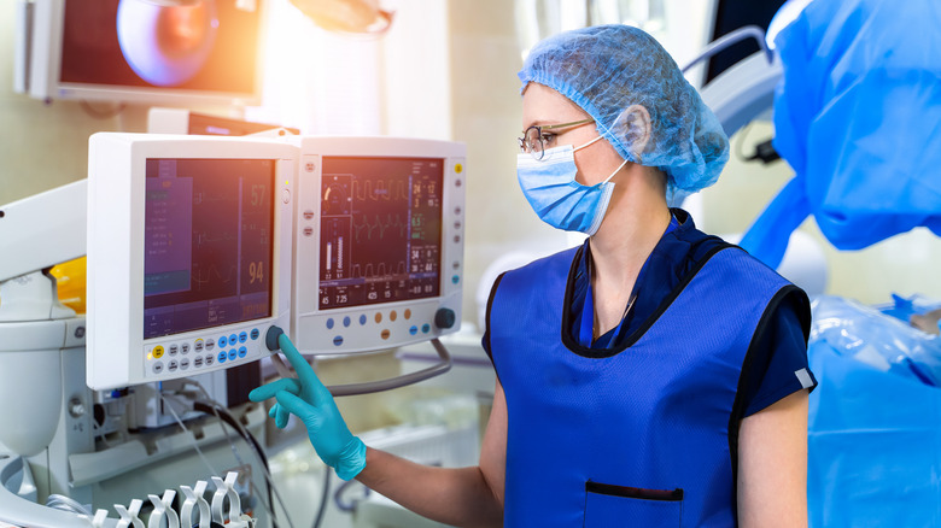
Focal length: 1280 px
Of pixel (45, 36) and the surgical face mask, nearest the camera position is the surgical face mask.
From the viewpoint of this photo, the monitor housing at (186, 253) is 4.7 feet away.
The Euclidean distance from the teal latex glove at (314, 414) to the monitor housing at (186, 253) measures 0.8 feet.
Pixel (829, 5) appears at a camera distance of 5.7 feet.
From where the picture was taken, the blue surgical cap is about 4.9 feet away.
From the viewpoint of this photo, the teal latex glove is 4.7 feet away.
As far as I can tell, pixel (566, 323) is 5.0 feet from the camera.
